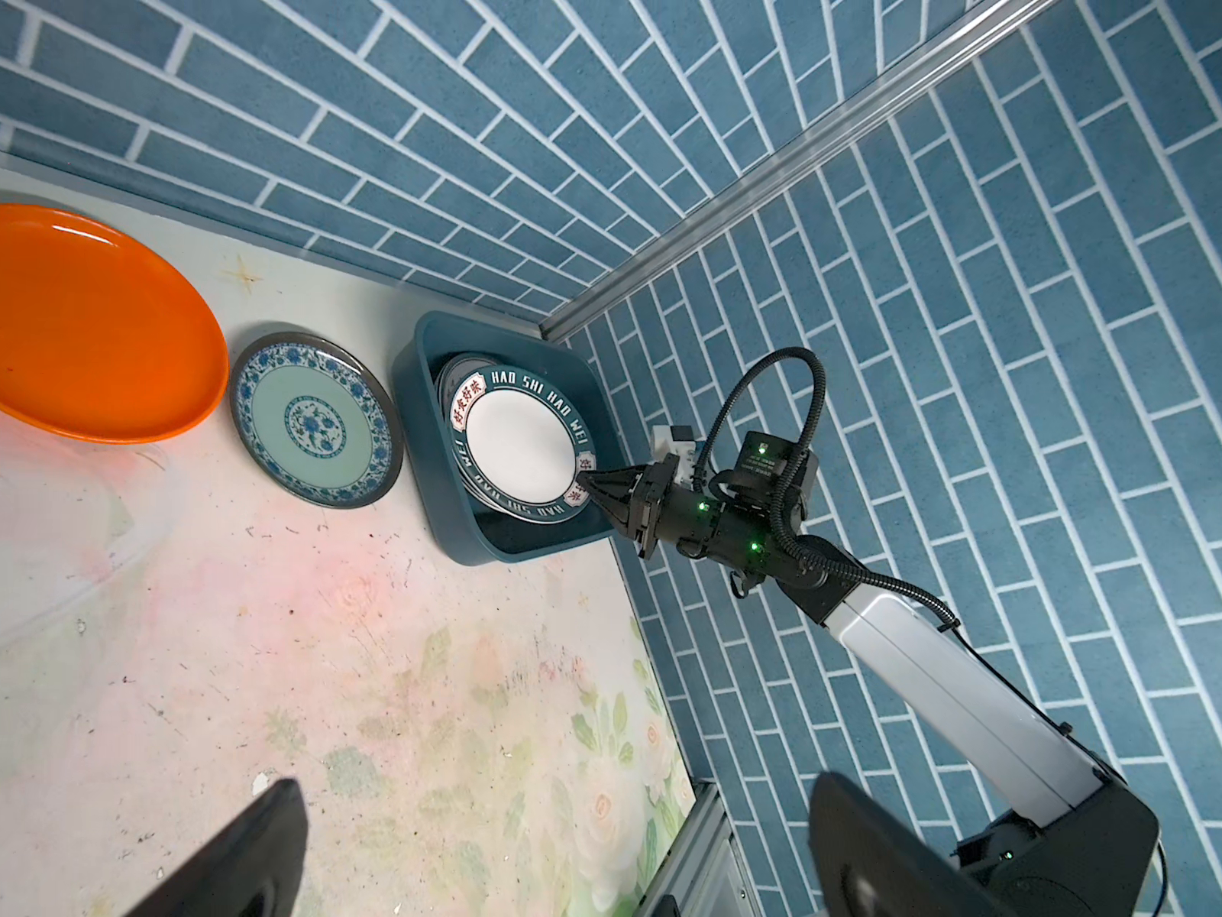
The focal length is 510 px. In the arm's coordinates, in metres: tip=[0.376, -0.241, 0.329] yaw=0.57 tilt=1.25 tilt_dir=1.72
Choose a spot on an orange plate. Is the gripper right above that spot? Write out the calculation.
Orange plate: pixel (58, 316)
Spot straight below the gripper: (73, 847)
Offset right in the image ~ -0.116 m
Offset up in the image ~ 0.263 m
Image right, in the arm's axes = (cos(yaw), sin(yaw)) = (cos(0.57), sin(0.57)) = (0.842, 0.540)
Image up, in the arm's axes = (-sin(yaw), cos(yaw)) = (-0.540, 0.842)
Move = offset right * image right + offset up * image up = -0.116 * (0.842, 0.540) + 0.263 * (-0.540, 0.842) = (-0.240, 0.159) m
New position = tip + move = (0.376, -0.241) + (-0.240, 0.159) = (0.136, -0.082) m
Length of the move = sqrt((-0.240)**2 + 0.159**2) = 0.288 m
Lined up (within 0.02 m)? 0.288 >= 0.02, so no
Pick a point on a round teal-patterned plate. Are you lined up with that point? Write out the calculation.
Round teal-patterned plate: pixel (318, 425)
Spot straight below the gripper: (73, 847)
Offset right in the image ~ 0.051 m
Offset up in the image ~ 0.287 m
Image right, in the arm's axes = (cos(yaw), sin(yaw)) = (cos(0.57), sin(0.57)) = (0.842, 0.540)
Image up, in the arm's axes = (-sin(yaw), cos(yaw)) = (-0.540, 0.842)
Move = offset right * image right + offset up * image up = 0.051 * (0.842, 0.540) + 0.287 * (-0.540, 0.842) = (-0.112, 0.269) m
New position = tip + move = (0.376, -0.241) + (-0.112, 0.269) = (0.264, 0.028) m
Length of the move = sqrt((-0.112)**2 + 0.269**2) = 0.291 m
Lined up (within 0.02 m)? 0.291 >= 0.02, so no
